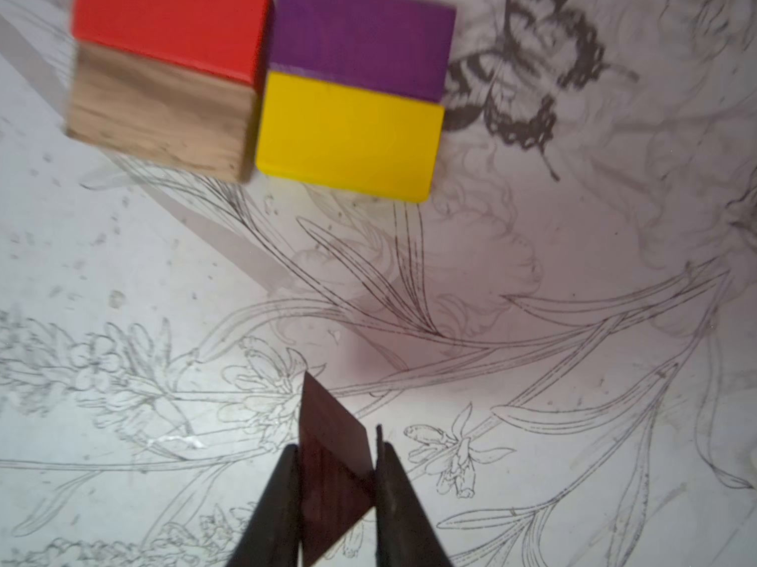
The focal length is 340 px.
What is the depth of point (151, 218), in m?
0.131
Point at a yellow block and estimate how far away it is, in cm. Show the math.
Location: (340, 136)
Edges: (261, 121), (436, 155)
Size in pixels = √((436 - 261)² + (155 - 121)²) = 178 px
Real size ≈ 6.0 cm
Distance = focal length × real size / size in pixels = 340 × 6.0 / 178 = 11.5 cm
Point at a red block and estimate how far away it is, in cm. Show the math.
Location: (194, 24)
Edges: (74, 9), (264, 35)
Size in pixels = √((264 - 74)² + (35 - 9)²) = 192 px
Real size ≈ 6.2 cm
Distance = focal length × real size / size in pixels = 340 × 6.2 / 192 = 11.0 cm
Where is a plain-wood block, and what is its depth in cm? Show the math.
Location: (161, 111)
Edges: (72, 89), (254, 137)
Size in pixels = √((254 - 72)² + (137 - 89)²) = 188 px
Real size ≈ 6.1 cm
Distance = focal length × real size / size in pixels = 340 × 6.1 / 188 = 11.0 cm
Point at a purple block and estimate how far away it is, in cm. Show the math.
Location: (357, 37)
Edges: (274, 21), (448, 54)
Size in pixels = √((448 - 274)² + (54 - 21)²) = 177 px
Real size ≈ 5.8 cm
Distance = focal length × real size / size in pixels = 340 × 5.8 / 177 = 11.1 cm
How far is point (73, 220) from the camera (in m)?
0.130
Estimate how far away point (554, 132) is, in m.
0.131
